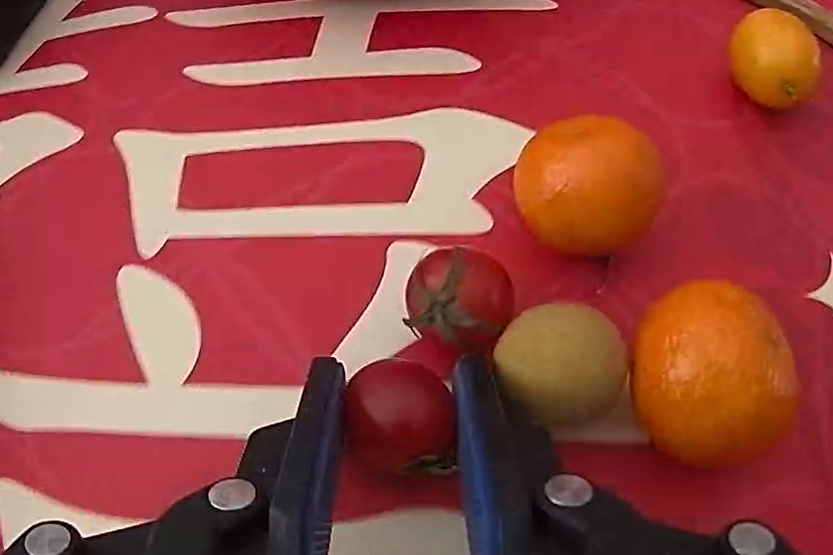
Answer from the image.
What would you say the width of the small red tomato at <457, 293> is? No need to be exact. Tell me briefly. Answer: 22 millimetres or so.
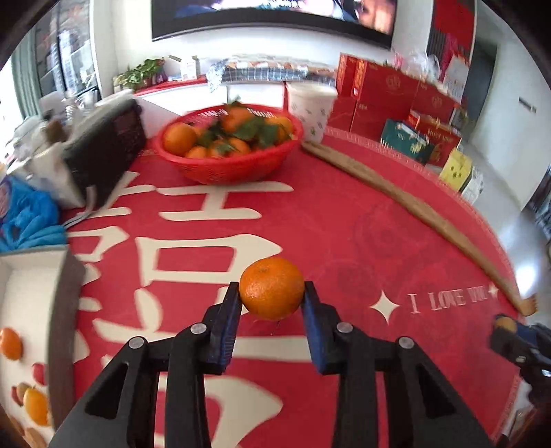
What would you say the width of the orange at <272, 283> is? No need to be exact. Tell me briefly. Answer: 34 millimetres or so.
